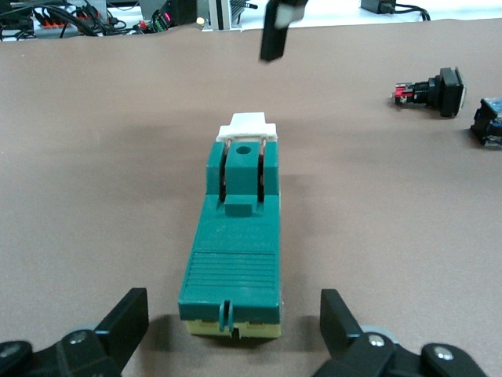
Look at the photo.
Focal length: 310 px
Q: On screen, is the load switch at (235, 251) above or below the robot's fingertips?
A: above
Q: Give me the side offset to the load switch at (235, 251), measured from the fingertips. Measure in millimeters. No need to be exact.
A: 2 millimetres to the right
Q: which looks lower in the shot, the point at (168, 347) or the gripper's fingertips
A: the point at (168, 347)
